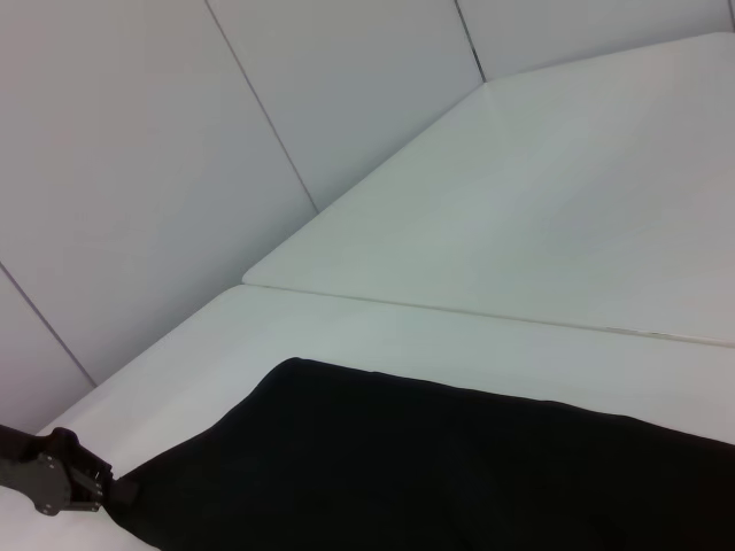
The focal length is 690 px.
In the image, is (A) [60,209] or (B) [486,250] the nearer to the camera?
(B) [486,250]

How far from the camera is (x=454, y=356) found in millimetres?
550

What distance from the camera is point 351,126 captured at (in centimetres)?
108.8

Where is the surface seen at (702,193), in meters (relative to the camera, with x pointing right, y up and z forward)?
(0.279, 0.072, 0.598)

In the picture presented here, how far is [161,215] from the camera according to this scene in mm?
924

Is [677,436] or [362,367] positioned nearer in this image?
[677,436]

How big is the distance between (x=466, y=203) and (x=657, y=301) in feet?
1.097

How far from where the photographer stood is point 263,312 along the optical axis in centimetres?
79.6

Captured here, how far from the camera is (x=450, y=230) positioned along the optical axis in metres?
0.761

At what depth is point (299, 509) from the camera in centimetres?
47.3

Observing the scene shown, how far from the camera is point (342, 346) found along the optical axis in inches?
25.38

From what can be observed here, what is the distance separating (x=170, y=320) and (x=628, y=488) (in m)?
0.716

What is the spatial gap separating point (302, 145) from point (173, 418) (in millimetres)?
504

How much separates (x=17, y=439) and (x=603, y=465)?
1.418 ft

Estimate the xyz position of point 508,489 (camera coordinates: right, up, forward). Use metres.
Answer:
(0.078, -0.123, 0.406)

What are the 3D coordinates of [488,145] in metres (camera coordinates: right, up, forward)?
(0.155, 0.179, 0.940)

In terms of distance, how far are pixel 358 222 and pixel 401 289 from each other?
9.69 inches

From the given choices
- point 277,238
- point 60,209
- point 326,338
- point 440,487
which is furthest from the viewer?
point 277,238

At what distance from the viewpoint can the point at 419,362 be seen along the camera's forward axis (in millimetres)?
565

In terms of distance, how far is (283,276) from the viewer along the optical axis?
2.851ft

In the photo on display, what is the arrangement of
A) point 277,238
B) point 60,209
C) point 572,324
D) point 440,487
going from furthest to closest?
point 277,238 > point 60,209 > point 572,324 > point 440,487

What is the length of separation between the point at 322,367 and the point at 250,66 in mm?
527
